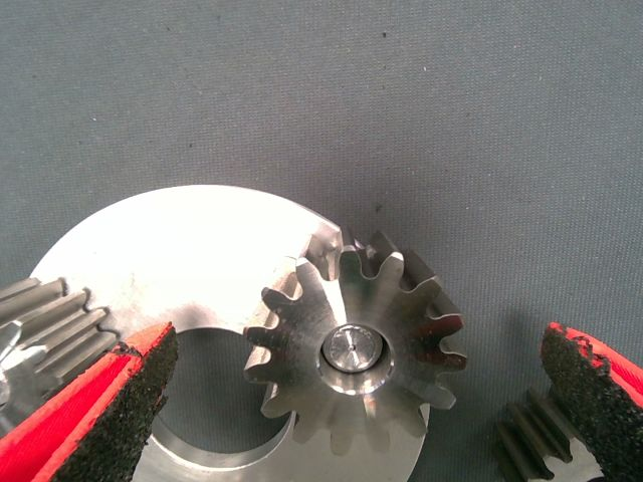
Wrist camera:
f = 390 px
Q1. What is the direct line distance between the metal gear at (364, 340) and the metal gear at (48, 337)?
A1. Estimated: 82 mm.

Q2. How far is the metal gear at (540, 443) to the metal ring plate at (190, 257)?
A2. Straight line: 115 mm.

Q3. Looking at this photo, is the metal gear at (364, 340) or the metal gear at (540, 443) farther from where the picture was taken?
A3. The metal gear at (540, 443) is the farther one.

